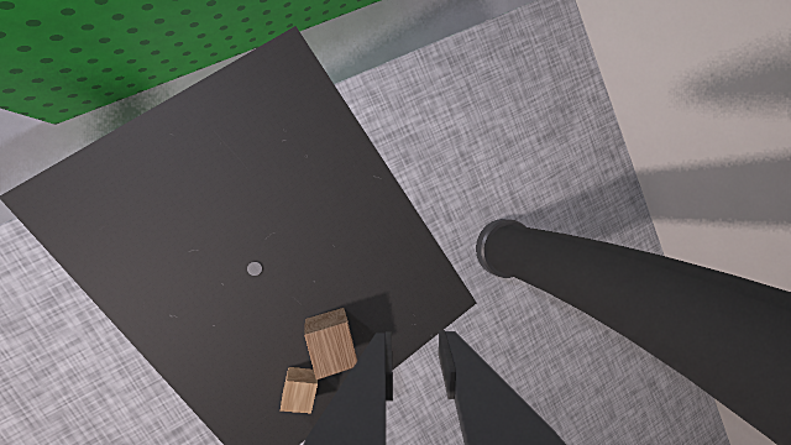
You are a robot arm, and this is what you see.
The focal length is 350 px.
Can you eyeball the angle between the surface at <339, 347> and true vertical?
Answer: 90 degrees.
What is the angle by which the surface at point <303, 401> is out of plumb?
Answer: 90 degrees.
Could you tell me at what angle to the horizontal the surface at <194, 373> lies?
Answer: 0 degrees.
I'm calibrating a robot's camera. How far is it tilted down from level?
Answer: 76 degrees.
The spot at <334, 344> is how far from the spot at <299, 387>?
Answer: 8 cm.
